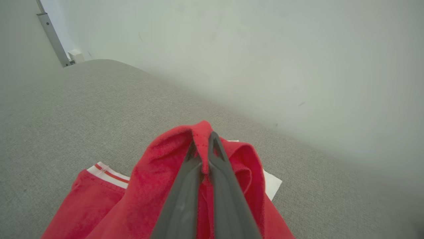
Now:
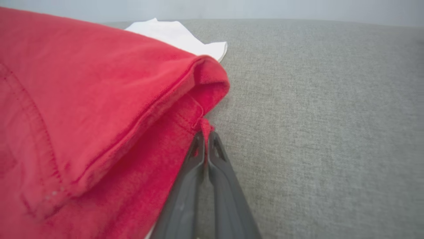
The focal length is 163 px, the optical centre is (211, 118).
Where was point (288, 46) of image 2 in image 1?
[321, 194]
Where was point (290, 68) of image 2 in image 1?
[320, 219]
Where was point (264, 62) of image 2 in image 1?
[304, 206]
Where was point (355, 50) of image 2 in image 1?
[367, 214]
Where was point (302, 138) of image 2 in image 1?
out of view
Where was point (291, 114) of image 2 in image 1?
out of view
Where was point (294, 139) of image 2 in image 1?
out of view
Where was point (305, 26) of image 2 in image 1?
[335, 173]
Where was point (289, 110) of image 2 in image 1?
out of view
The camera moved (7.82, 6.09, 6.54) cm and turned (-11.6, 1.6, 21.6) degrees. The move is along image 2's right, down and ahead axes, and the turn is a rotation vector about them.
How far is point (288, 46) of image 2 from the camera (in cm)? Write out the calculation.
Same point in image 1: (321, 194)
Lens distortion: small
With the camera's turn undone = (321, 194) rotated by (11.6, -1.6, -21.6) degrees = (323, 116)
Parallax in y = 116 - 46 = 70 px
Pixels from centre = 116 - 118 = -2 px
Depth = (focal length * move down - pixels from centre * move ahead) / parallax = (163 * 6.09 - (-2) * 6.54) / 70 = (992.67 - (-13.08)) / 70 = 1005.75 / 70 = 14.4 cm
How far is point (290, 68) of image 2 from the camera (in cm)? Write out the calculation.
Same point in image 1: (320, 219)
Lens distortion: small
With the camera's turn undone = (320, 219) rotated by (11.6, -1.6, -21.6) degrees = (327, 137)
Parallax in y = 137 - 68 = 69 px
Pixels from centre = 137 - 118 = 19 px
Depth = (focal length * move down - pixels from centre * move ahead) / parallax = (163 * 6.09 - 19 * 6.54) / 69 = (992.67 - 124.26) / 69 = 868.41 / 69 = 12.6 cm
